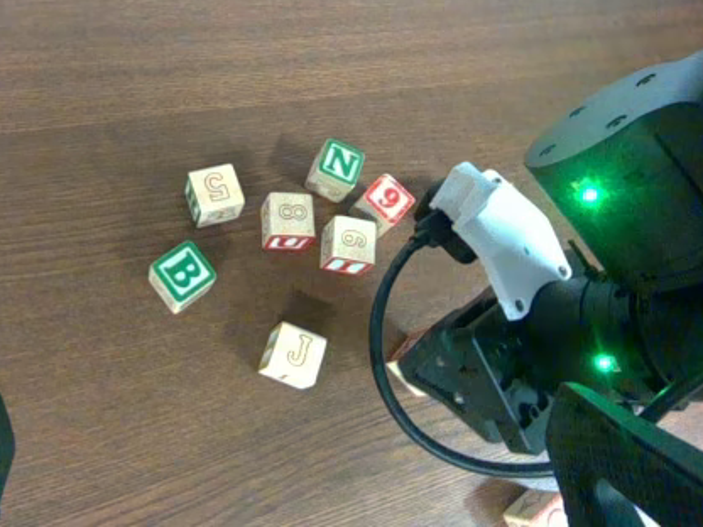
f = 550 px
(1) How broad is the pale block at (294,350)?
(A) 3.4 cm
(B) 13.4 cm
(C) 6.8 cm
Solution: A
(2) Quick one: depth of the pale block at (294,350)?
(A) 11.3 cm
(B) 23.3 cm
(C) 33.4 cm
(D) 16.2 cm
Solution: C
